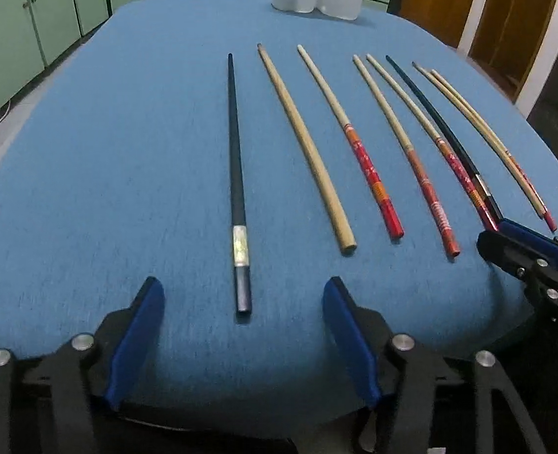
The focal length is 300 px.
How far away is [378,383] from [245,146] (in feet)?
0.495

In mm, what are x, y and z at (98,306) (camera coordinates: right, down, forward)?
(-77, 36, 111)

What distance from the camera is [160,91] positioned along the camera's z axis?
210mm

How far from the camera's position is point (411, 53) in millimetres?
340

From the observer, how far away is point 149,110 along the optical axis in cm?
19.4

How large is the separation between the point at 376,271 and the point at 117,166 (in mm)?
155

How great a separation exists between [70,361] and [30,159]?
17.3 cm

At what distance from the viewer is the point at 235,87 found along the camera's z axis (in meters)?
0.221

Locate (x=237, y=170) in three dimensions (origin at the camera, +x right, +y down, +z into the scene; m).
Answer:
(-0.023, -0.031, 0.164)

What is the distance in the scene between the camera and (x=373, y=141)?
201mm

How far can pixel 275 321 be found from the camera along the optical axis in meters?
0.121

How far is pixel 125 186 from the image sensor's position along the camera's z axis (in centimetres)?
15.2

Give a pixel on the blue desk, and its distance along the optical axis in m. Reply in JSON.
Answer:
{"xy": [86, 162], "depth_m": 0.159}

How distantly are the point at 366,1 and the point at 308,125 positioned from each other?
211.7 cm

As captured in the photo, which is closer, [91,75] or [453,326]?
[453,326]

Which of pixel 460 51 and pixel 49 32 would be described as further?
pixel 460 51

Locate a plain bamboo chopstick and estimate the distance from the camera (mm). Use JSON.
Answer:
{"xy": [305, 142], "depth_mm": 184}

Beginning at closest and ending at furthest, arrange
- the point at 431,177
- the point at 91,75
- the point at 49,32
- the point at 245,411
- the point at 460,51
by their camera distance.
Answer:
the point at 245,411
the point at 431,177
the point at 91,75
the point at 49,32
the point at 460,51

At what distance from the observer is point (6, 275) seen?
107 mm
